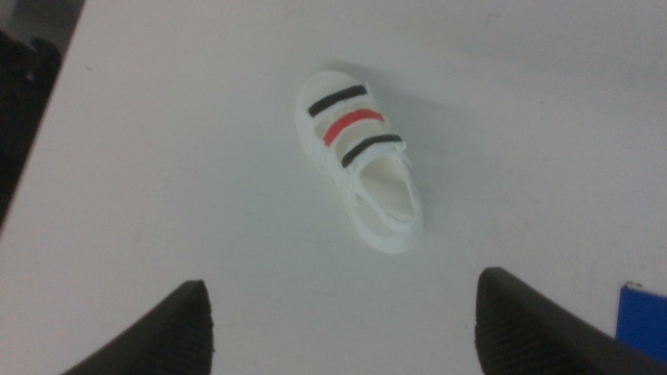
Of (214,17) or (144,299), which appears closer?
(144,299)

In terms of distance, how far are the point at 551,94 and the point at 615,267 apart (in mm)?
131

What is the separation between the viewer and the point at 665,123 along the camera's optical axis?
35.3 cm

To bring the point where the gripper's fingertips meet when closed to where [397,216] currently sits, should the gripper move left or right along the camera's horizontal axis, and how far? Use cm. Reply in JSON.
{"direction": "right", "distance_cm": 3.7}

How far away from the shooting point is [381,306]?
0.309 m

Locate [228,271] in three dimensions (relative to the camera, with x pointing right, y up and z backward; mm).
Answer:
(-68, -54, -306)

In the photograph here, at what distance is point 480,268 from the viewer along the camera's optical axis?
1.049 feet

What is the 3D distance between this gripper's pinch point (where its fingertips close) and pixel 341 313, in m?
0.193

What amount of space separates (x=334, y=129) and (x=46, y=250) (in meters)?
0.198

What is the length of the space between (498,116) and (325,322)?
0.191 metres

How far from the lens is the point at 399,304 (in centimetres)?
31.1

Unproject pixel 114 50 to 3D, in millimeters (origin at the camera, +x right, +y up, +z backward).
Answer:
(-153, 96, -332)

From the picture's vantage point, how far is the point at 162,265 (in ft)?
0.998

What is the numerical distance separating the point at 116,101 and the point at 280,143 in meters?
0.115

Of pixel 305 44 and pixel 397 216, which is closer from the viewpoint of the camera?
pixel 397 216

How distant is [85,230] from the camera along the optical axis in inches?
12.03

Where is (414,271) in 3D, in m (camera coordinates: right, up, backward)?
(0.054, -0.056, -0.316)

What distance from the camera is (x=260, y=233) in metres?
0.313

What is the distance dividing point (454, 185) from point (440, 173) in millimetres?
13

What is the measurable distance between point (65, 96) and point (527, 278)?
33.7 centimetres

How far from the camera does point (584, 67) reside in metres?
0.358

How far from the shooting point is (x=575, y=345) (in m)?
0.080

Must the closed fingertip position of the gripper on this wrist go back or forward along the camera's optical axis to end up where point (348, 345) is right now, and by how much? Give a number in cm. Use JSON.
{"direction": "forward", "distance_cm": 18.3}

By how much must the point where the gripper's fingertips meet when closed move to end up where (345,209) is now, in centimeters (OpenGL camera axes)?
(0.4, 1.6, -20.1)
